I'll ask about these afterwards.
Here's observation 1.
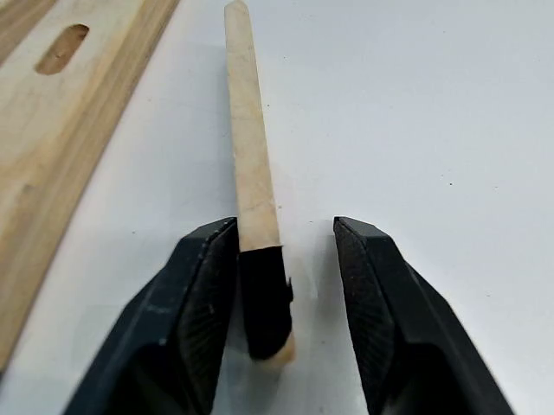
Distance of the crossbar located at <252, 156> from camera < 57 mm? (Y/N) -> N.
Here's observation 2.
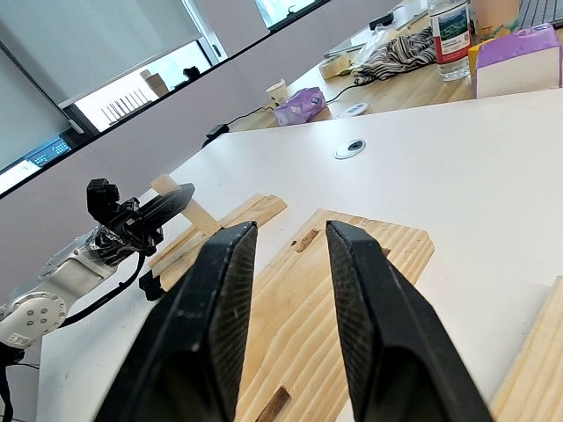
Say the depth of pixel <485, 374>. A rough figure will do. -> 161 mm.
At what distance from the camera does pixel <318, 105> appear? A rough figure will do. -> 742 mm.
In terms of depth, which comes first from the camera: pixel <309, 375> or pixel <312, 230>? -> Pixel <309, 375>.
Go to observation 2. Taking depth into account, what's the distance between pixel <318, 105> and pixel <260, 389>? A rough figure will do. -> 711 mm.
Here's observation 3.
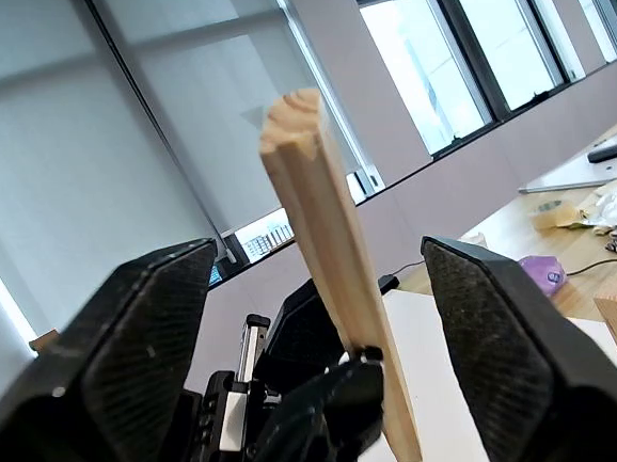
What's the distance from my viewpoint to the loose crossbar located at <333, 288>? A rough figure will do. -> 86 mm.
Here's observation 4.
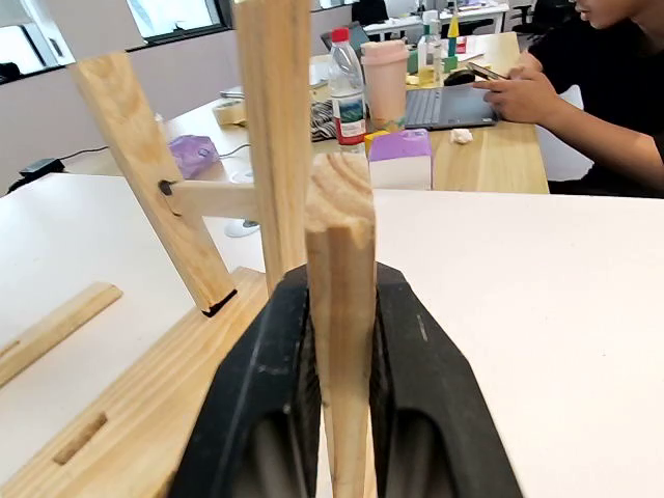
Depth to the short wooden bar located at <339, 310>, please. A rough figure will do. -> 66 mm.
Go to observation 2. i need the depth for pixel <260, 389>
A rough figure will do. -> 182 mm.
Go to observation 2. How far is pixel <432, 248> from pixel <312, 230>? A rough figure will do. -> 116 mm.
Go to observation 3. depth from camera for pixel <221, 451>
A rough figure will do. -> 129 mm.
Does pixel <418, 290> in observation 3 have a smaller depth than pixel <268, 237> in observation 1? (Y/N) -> N.
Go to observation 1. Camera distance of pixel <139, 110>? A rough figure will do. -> 131 mm.
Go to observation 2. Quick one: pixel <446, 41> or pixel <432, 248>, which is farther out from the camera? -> Pixel <446, 41>.
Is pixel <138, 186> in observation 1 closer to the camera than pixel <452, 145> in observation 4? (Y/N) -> Y.
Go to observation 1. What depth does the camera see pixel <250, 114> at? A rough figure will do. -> 97 mm.
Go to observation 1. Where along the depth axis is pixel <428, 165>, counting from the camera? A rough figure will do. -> 123 mm.
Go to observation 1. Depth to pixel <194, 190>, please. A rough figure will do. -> 114 mm.
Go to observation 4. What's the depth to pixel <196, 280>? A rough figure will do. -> 289 mm.
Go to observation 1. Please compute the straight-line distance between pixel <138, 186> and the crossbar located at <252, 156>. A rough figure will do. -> 57 mm.
